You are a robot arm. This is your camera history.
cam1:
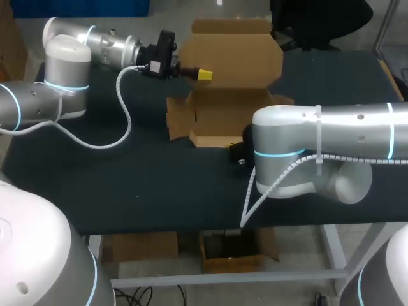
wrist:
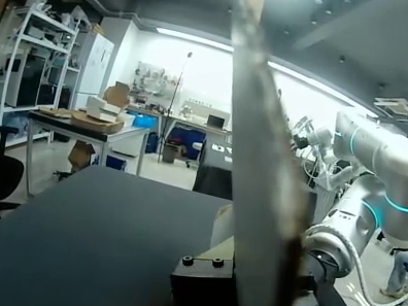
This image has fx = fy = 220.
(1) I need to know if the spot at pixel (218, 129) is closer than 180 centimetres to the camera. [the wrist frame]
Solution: No
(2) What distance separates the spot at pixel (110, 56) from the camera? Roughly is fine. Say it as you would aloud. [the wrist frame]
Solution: Three hundred ninety centimetres
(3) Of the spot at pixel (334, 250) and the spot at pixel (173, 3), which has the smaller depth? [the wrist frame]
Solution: The spot at pixel (334, 250)
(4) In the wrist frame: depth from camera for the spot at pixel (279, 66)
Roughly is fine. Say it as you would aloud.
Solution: Four hundred thirty-eight centimetres
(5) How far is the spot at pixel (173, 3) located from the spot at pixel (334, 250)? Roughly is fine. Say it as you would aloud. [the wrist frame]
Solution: Four hundred ninety-nine centimetres
